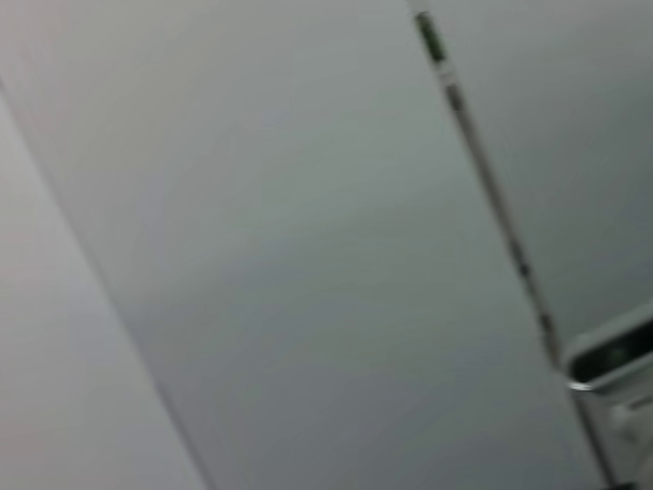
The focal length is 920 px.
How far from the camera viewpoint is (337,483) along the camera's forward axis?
91.5 centimetres

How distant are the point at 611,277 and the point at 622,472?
0.200 m

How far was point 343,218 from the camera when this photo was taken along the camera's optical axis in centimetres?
85.6

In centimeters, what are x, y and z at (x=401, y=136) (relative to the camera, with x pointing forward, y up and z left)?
(83.8, 9.8, -6.8)

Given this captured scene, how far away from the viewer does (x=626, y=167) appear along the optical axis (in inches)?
33.29

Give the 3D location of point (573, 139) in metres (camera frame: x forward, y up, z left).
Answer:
(0.840, 0.096, -0.225)

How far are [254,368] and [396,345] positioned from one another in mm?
140

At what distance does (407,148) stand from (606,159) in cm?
18.3

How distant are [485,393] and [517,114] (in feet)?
0.885

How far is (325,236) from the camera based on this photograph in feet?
2.821

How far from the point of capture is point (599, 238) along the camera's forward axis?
86.0cm

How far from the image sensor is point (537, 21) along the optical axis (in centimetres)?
81.8

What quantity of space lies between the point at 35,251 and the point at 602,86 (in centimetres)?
52.2

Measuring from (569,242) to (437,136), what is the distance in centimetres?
16.1

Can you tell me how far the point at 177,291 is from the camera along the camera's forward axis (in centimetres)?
87.6

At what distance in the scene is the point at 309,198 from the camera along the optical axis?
853 millimetres

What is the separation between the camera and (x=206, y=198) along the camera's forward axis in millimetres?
857

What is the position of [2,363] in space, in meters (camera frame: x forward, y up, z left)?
(0.750, -0.096, 0.261)
